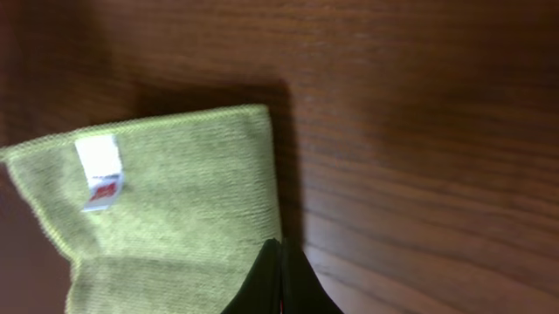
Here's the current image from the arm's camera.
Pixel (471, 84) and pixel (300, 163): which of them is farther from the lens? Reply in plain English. Between pixel (300, 163) and pixel (471, 84), the one that lies farther from the camera is pixel (300, 163).
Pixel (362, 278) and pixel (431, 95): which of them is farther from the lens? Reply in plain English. Between pixel (431, 95) and pixel (362, 278), the one that lies farther from the camera is pixel (362, 278).
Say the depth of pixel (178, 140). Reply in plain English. Looking through the camera, pixel (178, 140) is about 15.2 cm away.
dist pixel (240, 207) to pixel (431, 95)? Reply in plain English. The straight-line distance between pixel (240, 207) and pixel (431, 95) is 11.1 cm.
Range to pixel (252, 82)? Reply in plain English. The camera's distance to pixel (252, 82) comes out to 16.4 cm.
